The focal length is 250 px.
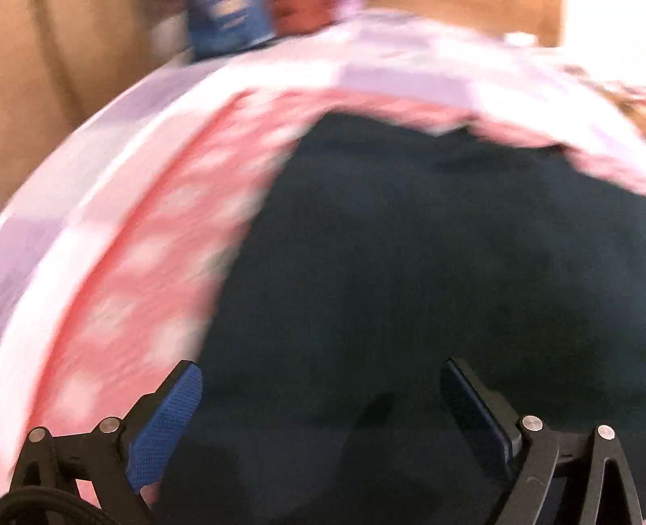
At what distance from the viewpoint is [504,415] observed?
54 millimetres

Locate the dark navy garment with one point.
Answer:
[424, 282]

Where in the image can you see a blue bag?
(229, 24)

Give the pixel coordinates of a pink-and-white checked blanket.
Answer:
(161, 242)

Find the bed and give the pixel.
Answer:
(403,76)
